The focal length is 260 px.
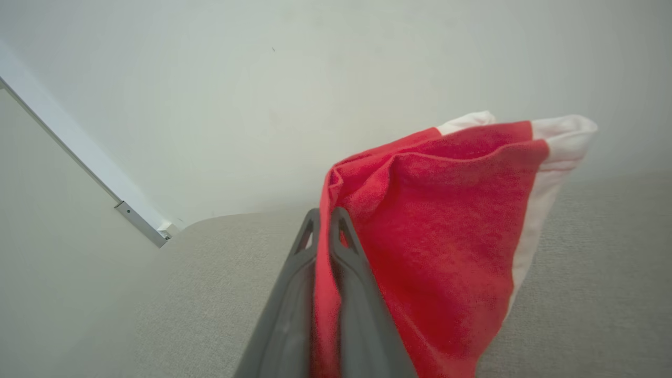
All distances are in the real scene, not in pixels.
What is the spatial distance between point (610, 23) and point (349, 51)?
32.4 centimetres

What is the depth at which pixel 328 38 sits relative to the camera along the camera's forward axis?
397mm

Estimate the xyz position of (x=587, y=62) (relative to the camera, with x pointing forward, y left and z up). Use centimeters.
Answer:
(30.7, -32.2, 16.2)

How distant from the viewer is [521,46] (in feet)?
1.058

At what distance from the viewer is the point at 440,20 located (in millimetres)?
335

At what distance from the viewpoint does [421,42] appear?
359mm

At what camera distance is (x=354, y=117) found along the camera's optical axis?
0.472 metres

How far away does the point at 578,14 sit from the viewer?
0.281 metres

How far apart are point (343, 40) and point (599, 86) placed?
1.160 feet

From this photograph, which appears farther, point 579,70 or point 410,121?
point 410,121

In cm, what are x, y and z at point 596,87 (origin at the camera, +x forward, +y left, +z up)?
(32.0, -34.7, 13.6)

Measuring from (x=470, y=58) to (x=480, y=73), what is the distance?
0.027 meters

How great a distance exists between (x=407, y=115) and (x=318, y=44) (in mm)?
185

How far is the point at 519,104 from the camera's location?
36.7 cm

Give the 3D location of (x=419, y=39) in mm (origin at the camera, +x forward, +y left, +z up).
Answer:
(357, -122, 213)

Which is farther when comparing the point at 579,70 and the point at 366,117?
the point at 366,117

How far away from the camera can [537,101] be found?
0.355m

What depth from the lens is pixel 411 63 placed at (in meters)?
0.382

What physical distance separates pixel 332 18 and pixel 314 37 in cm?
4.1

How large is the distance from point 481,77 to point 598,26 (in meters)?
0.133
